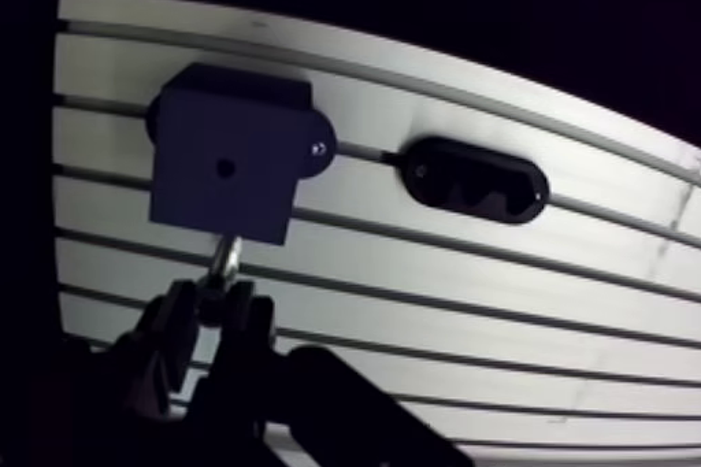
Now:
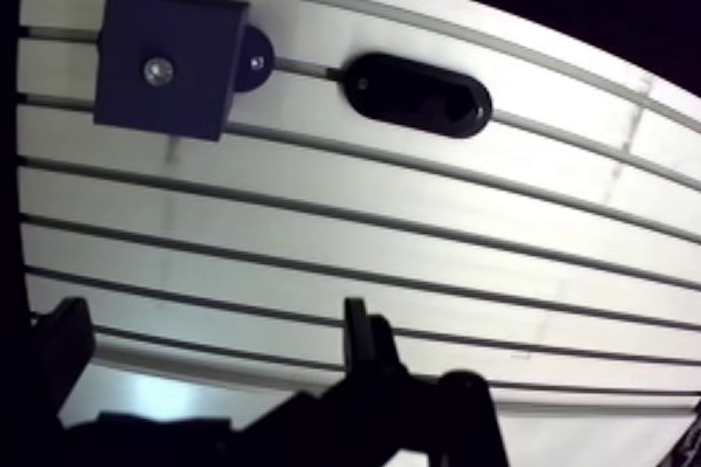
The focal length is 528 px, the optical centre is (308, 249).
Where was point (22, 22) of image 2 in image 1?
[57, 90]
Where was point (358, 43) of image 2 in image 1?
[416, 126]
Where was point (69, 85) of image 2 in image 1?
[112, 160]
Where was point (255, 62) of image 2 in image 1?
[316, 148]
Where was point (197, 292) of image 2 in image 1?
hidden
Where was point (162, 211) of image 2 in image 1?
hidden
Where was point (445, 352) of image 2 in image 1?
[484, 419]
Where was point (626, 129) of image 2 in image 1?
[675, 207]
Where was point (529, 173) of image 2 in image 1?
[579, 253]
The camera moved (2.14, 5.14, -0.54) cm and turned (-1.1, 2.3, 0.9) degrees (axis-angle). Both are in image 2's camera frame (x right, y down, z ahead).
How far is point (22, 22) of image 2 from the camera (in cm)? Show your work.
Match in image 1: (57, 90)
Lens distortion: too large to triangulate
Depth ≈ 30.3 cm
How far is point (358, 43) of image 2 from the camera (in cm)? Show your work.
Match in image 1: (416, 126)
Lens distortion: too large to triangulate
Depth ≈ 32.6 cm
